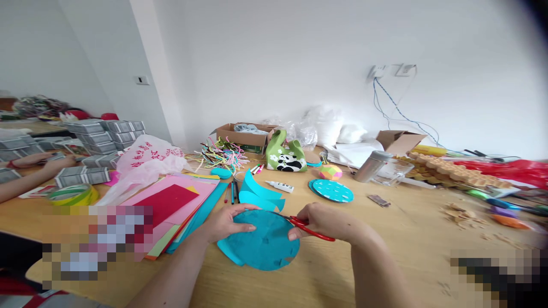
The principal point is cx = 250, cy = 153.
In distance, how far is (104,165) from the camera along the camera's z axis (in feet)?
2.059

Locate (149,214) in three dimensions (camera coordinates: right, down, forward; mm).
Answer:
(-308, 247, 408)

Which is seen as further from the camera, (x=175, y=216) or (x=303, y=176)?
(x=303, y=176)

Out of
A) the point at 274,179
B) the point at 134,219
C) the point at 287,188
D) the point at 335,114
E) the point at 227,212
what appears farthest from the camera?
the point at 335,114

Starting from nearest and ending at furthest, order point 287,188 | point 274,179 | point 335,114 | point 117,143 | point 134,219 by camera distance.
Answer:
point 134,219 < point 287,188 < point 274,179 < point 117,143 < point 335,114

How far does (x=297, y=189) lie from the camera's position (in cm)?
55.8

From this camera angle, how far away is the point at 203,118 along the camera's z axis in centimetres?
143.5

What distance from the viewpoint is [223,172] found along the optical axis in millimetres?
602

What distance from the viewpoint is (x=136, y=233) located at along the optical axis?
383mm

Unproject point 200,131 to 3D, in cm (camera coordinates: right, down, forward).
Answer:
(-57.3, -33.6, 155.6)

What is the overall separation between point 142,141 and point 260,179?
0.623m

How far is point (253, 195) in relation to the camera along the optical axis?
36.0 cm

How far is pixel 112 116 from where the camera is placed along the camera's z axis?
4.691 feet

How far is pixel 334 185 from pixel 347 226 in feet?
1.397

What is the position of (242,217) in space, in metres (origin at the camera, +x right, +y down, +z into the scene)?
(-0.019, 0.192, 0.304)

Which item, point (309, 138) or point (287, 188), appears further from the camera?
point (309, 138)

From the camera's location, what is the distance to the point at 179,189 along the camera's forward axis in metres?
0.516

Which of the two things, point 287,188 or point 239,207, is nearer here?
point 239,207

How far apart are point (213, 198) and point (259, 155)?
47.6cm

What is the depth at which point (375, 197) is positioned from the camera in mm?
533

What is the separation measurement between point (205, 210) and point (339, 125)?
106.6 centimetres

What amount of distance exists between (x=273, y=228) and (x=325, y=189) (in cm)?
36.7

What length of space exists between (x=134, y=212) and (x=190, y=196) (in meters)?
0.157
